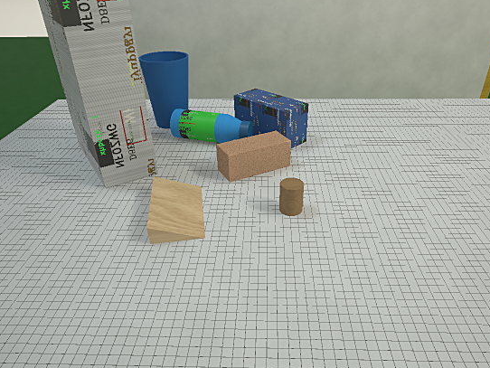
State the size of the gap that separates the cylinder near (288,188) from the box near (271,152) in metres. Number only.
0.076
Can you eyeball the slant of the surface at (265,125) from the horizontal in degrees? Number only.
90
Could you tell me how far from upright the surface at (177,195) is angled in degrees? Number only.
70
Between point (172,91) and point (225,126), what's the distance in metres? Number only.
0.115
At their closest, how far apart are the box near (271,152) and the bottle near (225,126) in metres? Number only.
0.037
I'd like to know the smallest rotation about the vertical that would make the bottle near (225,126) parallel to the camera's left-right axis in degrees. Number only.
19
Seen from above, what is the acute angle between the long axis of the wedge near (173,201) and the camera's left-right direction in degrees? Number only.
82
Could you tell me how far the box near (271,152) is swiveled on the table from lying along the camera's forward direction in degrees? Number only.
64
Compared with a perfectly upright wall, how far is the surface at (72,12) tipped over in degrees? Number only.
0
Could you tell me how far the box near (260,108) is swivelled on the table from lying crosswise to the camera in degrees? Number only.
46
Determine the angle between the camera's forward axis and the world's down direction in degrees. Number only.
59
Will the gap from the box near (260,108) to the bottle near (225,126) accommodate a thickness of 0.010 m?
No
